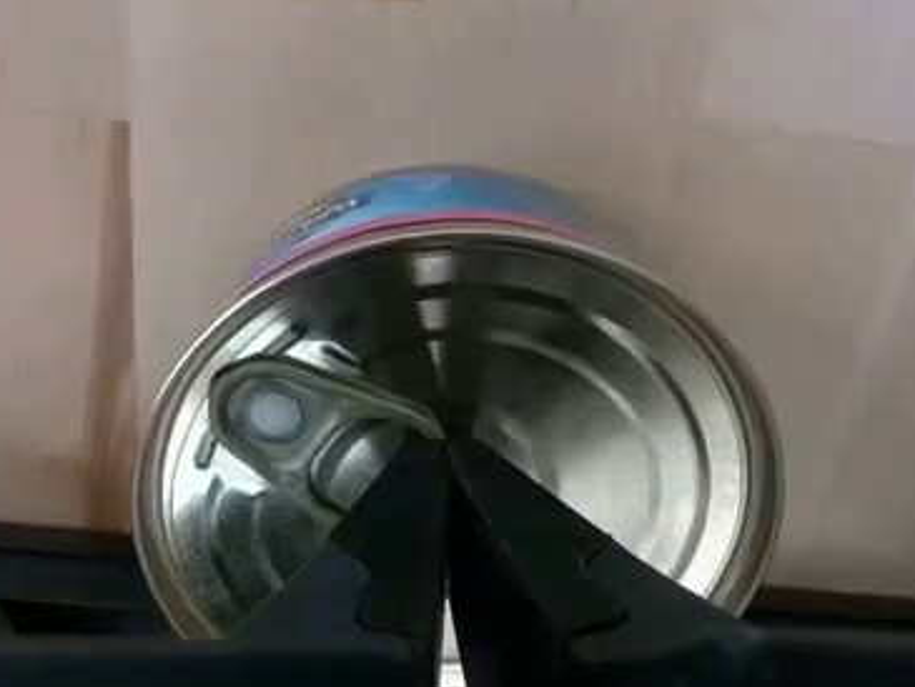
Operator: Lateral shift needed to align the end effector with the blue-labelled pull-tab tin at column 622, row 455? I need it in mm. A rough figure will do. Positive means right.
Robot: 22
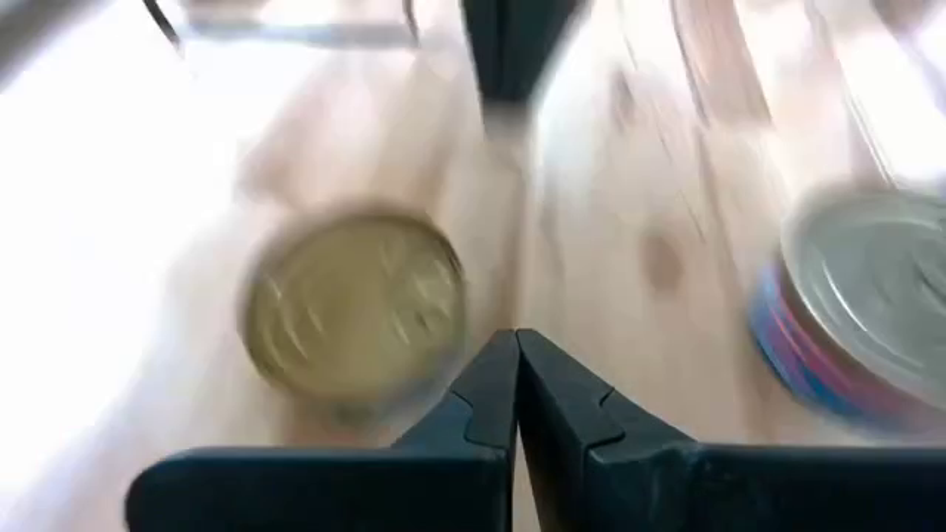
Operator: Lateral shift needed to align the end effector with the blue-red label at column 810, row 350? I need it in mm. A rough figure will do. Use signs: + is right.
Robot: 103
